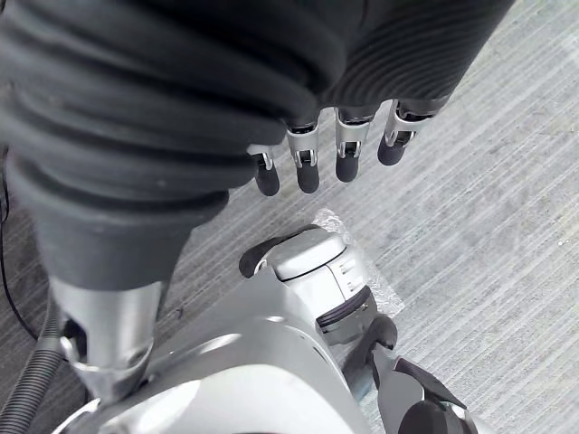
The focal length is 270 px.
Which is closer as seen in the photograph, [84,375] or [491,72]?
[84,375]

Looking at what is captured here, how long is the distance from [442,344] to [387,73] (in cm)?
63.6

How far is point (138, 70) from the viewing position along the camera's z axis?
0.135 ft

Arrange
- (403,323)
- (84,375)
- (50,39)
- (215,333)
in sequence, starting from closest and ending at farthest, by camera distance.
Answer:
1. (50,39)
2. (84,375)
3. (215,333)
4. (403,323)

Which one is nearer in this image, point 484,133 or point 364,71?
point 364,71

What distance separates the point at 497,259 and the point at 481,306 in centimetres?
10.1

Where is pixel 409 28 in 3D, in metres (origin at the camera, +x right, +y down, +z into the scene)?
(0.030, -0.047, 0.064)

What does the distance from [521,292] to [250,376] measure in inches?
27.43

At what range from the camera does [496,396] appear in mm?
563

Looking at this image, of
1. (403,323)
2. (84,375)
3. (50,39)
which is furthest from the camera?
(403,323)

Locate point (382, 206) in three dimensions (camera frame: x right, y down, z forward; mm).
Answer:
(206, -45, 567)

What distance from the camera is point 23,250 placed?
22.23 inches

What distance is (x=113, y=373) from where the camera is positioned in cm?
7.6

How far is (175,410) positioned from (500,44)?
2.723ft

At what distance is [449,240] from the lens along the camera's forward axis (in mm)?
566

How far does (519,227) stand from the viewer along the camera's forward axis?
56.7 centimetres

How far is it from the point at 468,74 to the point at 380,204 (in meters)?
0.33

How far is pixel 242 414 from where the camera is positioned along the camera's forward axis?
0.301ft

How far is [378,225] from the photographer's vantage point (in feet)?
1.85

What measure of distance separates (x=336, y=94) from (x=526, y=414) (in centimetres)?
80.9

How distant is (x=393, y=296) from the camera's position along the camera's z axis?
0.56 m

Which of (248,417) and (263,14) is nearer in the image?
(263,14)

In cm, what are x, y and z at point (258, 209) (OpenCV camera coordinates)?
(-5.1, -3.9, 56.5)
